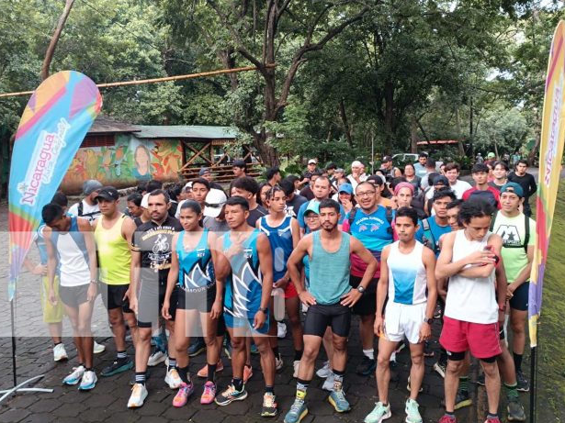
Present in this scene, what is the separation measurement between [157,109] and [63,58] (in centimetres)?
969

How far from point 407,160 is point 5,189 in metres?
17.5

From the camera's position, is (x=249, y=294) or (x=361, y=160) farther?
(x=361, y=160)

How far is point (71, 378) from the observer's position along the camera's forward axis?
468cm

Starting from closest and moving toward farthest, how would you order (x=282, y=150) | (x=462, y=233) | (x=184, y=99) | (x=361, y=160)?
(x=462, y=233), (x=282, y=150), (x=361, y=160), (x=184, y=99)

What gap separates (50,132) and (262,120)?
1120cm

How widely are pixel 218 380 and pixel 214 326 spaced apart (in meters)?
0.81

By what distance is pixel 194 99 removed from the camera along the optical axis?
96.0ft

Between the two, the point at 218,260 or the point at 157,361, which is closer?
the point at 218,260

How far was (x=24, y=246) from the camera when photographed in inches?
177

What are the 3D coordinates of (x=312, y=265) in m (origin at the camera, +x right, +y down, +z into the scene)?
(0.26, 0.47, 4.06)

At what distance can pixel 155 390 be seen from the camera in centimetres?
451

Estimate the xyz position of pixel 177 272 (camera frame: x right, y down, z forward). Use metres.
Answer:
(-0.97, 0.56, 4.34)

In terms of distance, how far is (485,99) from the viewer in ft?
79.5

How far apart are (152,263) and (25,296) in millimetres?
4374

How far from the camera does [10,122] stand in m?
17.0

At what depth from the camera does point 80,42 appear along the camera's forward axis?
17669 millimetres

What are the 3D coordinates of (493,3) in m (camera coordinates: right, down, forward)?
(6.11, -6.02, 13.44)

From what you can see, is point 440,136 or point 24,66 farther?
point 440,136

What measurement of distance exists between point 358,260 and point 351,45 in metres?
16.6

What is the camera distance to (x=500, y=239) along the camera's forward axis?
3.53m

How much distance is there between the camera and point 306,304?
13.4 feet

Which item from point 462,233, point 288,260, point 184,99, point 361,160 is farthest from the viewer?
point 184,99
